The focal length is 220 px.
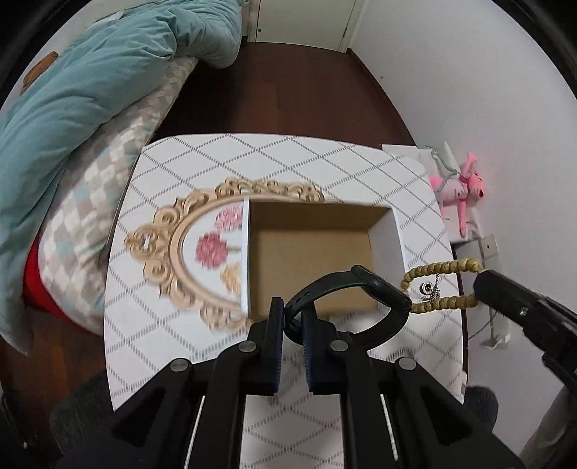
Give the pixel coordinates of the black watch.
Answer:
(360, 288)

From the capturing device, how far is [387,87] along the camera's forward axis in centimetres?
112.3

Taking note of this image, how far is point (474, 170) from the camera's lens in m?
0.60

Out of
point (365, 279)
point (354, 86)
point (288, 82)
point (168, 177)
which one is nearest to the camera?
point (365, 279)

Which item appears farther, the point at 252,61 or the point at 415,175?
the point at 252,61

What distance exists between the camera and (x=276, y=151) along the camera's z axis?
0.34 metres

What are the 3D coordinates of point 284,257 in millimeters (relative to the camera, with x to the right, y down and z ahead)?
(-8, 16, 283)

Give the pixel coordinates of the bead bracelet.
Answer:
(432, 284)

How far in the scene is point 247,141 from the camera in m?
0.34

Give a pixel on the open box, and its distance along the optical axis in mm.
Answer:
(396, 231), 246 mm

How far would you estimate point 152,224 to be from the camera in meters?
0.27

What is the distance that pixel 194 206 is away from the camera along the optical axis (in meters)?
0.29

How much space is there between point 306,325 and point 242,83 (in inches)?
57.27

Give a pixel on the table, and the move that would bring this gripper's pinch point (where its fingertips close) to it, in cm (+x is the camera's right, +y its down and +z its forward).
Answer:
(216,152), offset (-12.2, -18.8, 19.6)

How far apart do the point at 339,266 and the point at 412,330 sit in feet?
0.51

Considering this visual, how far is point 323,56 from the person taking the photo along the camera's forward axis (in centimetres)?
139.9

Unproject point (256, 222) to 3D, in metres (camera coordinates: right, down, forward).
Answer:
(-0.042, -0.028, 0.272)

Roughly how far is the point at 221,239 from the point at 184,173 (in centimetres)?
13.1

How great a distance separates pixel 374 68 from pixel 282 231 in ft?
5.74

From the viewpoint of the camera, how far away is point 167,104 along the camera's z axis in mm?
401
